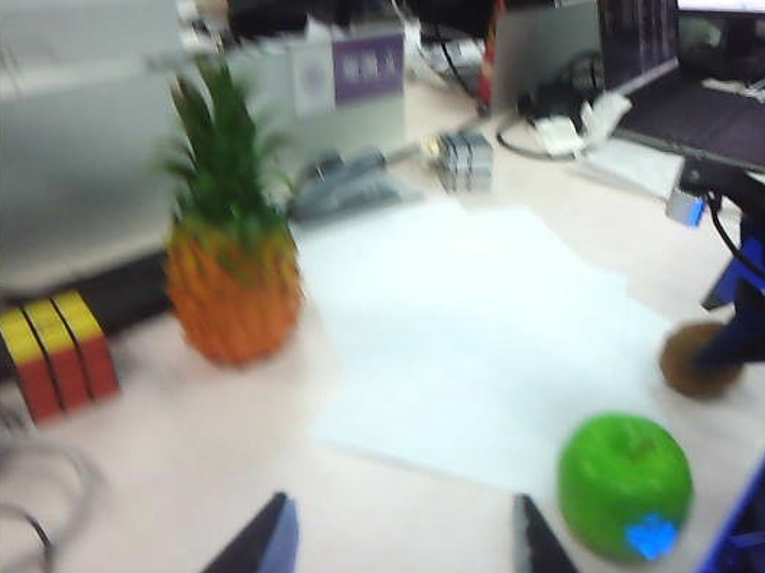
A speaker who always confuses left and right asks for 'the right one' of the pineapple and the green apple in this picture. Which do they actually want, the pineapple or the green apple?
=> the pineapple
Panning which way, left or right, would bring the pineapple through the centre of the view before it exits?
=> left
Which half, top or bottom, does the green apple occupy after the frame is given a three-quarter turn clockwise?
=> top
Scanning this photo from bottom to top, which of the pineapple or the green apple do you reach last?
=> the pineapple
